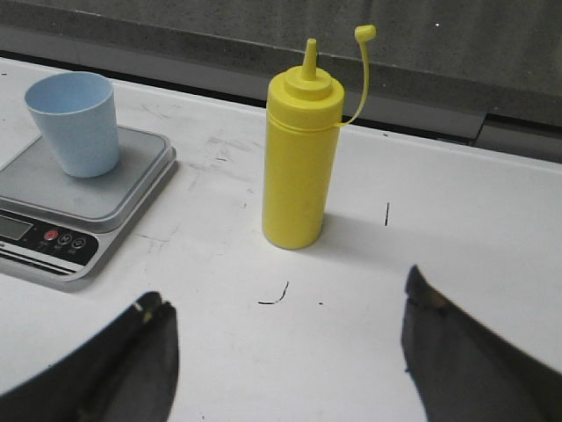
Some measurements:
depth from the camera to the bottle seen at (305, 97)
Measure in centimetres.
32.8 cm
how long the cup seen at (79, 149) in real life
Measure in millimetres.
100 mm
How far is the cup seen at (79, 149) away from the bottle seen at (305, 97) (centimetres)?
22.1 cm
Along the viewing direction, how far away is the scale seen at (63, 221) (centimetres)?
41.0 cm
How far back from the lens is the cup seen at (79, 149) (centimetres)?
40.4 cm
